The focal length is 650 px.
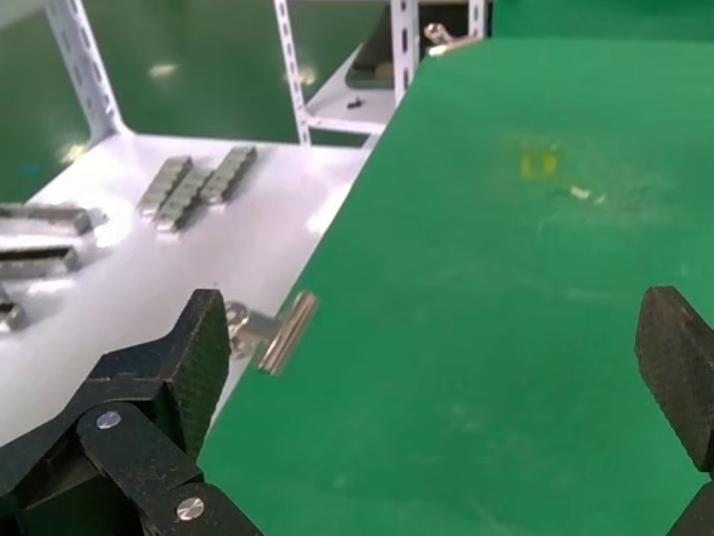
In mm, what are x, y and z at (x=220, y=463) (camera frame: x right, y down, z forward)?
(-83, 119, 399)

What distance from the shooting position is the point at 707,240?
506 mm

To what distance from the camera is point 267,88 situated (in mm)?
3039

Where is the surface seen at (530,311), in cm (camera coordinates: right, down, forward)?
(12.6, 3.2, 46.7)

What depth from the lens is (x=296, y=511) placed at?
1.212 ft

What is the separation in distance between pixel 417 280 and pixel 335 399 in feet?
0.411

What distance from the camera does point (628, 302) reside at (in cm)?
46.3

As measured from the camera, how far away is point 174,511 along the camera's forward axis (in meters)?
0.088

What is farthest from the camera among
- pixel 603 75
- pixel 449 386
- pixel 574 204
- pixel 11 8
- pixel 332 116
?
pixel 332 116

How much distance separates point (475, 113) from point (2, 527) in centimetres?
66.0

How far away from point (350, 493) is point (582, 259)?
0.261m

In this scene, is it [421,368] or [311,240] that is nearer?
[421,368]

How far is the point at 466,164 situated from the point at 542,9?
2.982 ft

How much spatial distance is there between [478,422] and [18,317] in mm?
538

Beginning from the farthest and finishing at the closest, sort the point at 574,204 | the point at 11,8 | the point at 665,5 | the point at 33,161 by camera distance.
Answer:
the point at 33,161 → the point at 665,5 → the point at 574,204 → the point at 11,8

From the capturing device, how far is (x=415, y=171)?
62.2cm

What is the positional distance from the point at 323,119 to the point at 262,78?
1.392 metres

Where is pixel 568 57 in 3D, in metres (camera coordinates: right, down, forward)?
(0.260, -0.258, 0.780)

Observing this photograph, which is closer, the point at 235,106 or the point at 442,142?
the point at 442,142

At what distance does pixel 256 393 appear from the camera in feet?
1.434

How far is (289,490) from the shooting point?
0.380m

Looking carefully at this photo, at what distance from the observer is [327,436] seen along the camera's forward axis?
40.5cm

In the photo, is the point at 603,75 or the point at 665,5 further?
the point at 665,5
